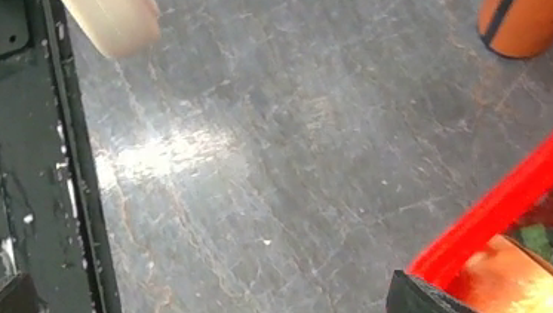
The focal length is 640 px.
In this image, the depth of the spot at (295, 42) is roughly 507 millimetres.
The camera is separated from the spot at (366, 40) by 500 millimetres.
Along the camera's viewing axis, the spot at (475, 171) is 472 millimetres out.
